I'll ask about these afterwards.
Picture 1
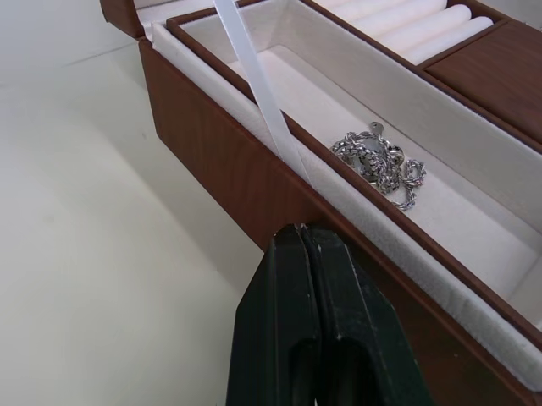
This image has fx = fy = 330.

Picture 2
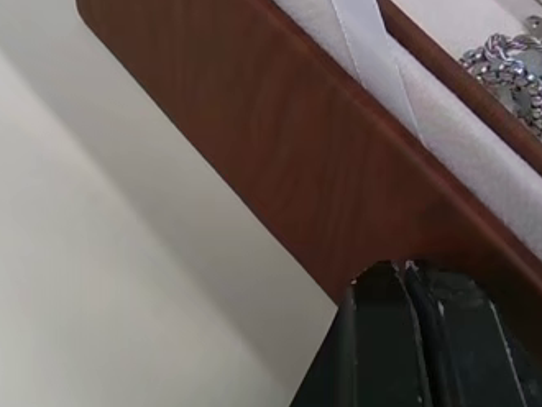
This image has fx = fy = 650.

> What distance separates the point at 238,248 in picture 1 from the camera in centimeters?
The camera is 13.7 cm from the point at 238,248 in picture 1.
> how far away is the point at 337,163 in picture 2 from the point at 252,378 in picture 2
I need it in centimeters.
Straight line: 4.7 cm.
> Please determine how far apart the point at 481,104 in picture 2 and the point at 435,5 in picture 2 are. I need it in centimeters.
My estimate is 8.1 cm.
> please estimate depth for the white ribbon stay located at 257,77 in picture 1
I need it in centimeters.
Close to 9.2 cm.
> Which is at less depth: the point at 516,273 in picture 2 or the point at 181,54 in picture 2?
It looks like the point at 516,273 in picture 2 is nearer.
